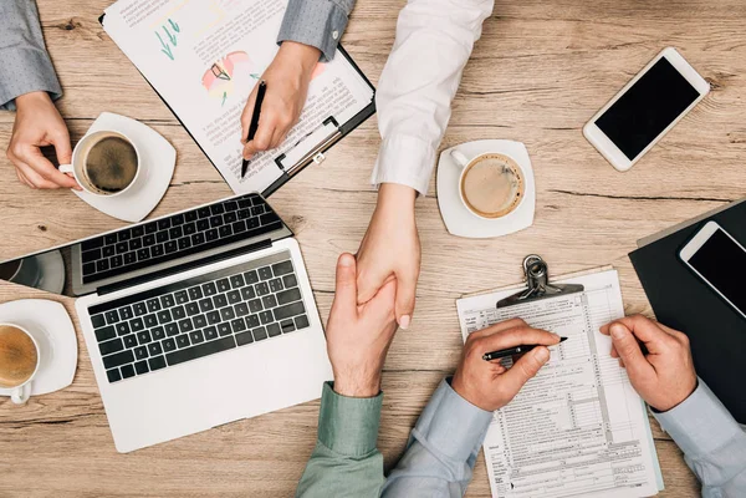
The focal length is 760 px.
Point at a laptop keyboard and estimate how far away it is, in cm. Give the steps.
Pixel: (198, 316)
Edges: (98, 346), (300, 289)
Span in the image = √((300 − 98)² + (346 − 289)²) = 210 px
Actual span ≈ 25.7 cm
Depth = focal length × actual span / span in the image = 760 × 25.7 / 210 = 93.0 cm
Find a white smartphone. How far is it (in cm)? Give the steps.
Pixel: (645, 110)
Edges: (601, 152), (690, 66)
Span in the image = √((690 − 601)² + (152 − 66)²) = 124 px
Actual span ≈ 15.1 cm
Depth = focal length × actual span / span in the image = 760 × 15.1 / 124 = 92.5 cm
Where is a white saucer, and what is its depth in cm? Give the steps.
Pixel: (149, 171)
Edges: (132, 222), (139, 122)
Span in the image = √((139 − 132)² + (222 − 122)²) = 100 px
Actual span ≈ 12.6 cm
Depth = focal length × actual span / span in the image = 760 × 12.6 / 100 = 95.8 cm
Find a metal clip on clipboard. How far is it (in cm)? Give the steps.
Pixel: (538, 284)
Edges: (497, 301), (582, 285)
Span in the image = √((582 − 497)² + (301 − 285)²) = 86 px
Actual span ≈ 10.5 cm
Depth = focal length × actual span / span in the image = 760 × 10.5 / 86 = 92.8 cm
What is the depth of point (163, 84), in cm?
95.9
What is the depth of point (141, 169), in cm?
93.2
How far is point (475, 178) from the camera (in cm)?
91.4
